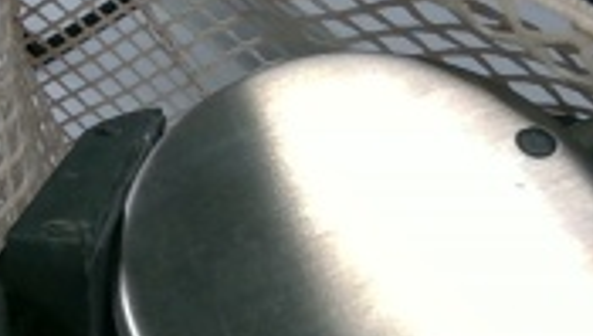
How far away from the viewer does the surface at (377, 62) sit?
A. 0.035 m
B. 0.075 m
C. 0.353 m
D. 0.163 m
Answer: B.
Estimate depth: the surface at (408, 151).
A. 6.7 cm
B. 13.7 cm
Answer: A.
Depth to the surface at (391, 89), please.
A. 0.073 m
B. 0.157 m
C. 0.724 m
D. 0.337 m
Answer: A.
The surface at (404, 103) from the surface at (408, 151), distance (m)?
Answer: 0.006 m
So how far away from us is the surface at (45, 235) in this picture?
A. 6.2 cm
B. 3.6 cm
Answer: A.
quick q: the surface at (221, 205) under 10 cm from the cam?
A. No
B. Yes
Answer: B.
